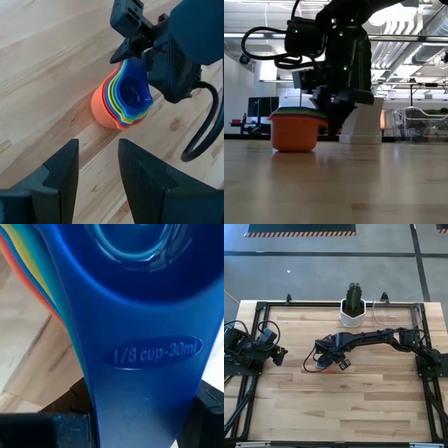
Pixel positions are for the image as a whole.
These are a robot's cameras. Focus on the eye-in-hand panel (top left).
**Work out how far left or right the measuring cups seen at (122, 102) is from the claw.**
Right by 0.045 m.

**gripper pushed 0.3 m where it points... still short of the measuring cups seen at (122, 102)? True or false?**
False.

